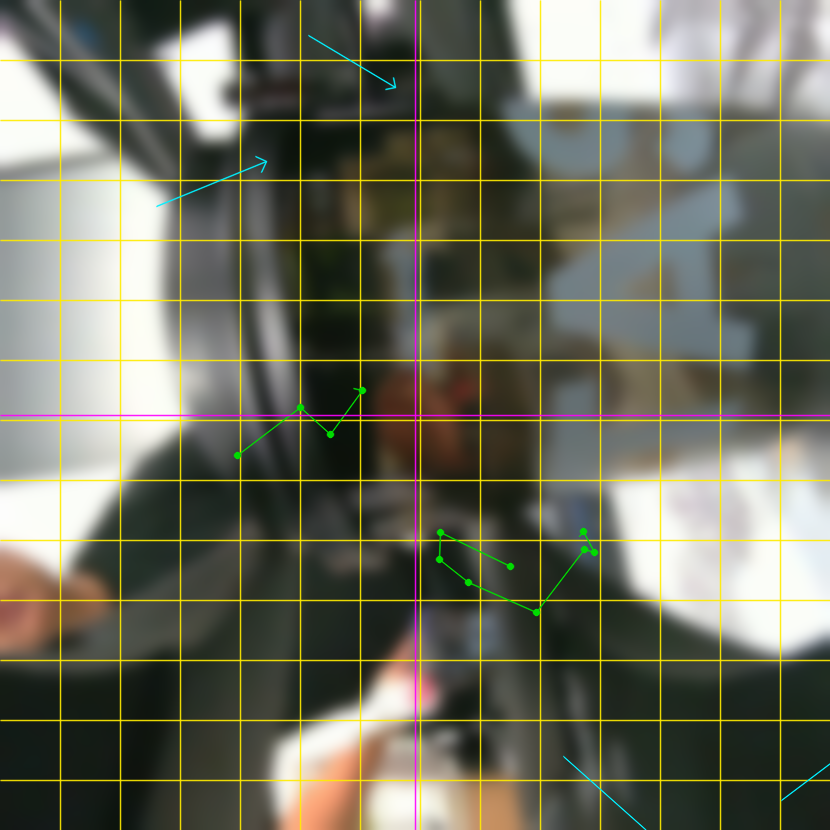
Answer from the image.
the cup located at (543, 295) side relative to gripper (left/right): right
